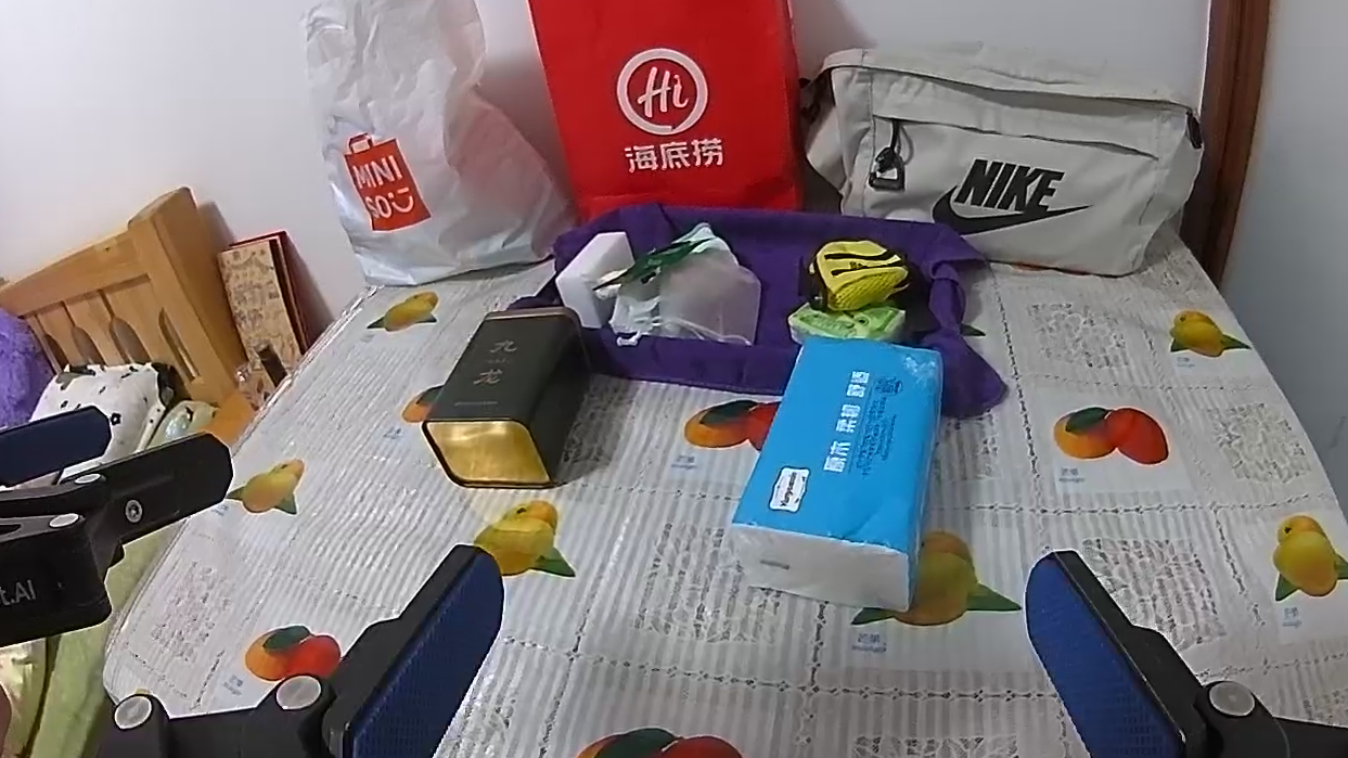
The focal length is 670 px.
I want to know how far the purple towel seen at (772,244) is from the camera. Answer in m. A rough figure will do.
It's about 0.62 metres away.
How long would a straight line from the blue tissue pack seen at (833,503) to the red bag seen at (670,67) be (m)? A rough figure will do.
Close to 0.43 metres.
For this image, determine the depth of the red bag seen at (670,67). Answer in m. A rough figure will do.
It's about 0.56 metres away.
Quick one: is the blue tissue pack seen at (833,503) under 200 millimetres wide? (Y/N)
Y
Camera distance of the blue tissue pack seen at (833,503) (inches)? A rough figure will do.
The depth is 12 inches.
